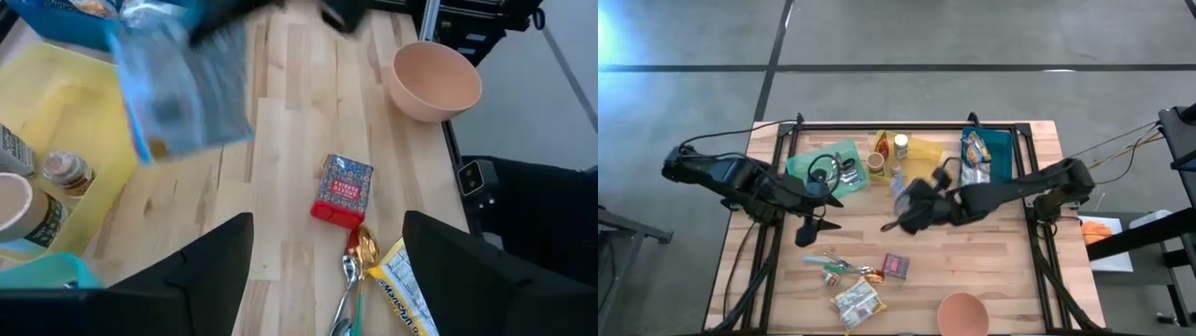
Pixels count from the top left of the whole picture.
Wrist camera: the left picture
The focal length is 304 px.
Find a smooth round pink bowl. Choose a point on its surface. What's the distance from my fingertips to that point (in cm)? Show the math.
Where the fingertips would meet: at (329, 223), depth ≈ 11.0 cm
Smooth round pink bowl: at (436, 79), depth ≈ 53.2 cm
Ahead = object depth - fingertip depth = 53.2 - 11.0 = 42.2 cm
Right of the fingertips ≈ 22.9 cm
Down from the fingertips ≈ -18.0 cm
Straight-line distance = √(ahead² + right² + down²) = √(42.2² + 22.9² + (-18.0)²) = 51.3 cm
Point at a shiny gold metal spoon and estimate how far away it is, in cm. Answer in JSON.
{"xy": [360, 252], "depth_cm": 38.6}
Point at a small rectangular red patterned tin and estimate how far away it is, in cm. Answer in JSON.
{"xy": [343, 187], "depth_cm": 39.2}
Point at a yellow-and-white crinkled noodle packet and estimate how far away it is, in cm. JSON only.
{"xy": [406, 289], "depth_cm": 35.0}
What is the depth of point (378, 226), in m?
0.420
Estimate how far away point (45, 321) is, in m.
0.036
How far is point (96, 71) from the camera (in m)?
0.419
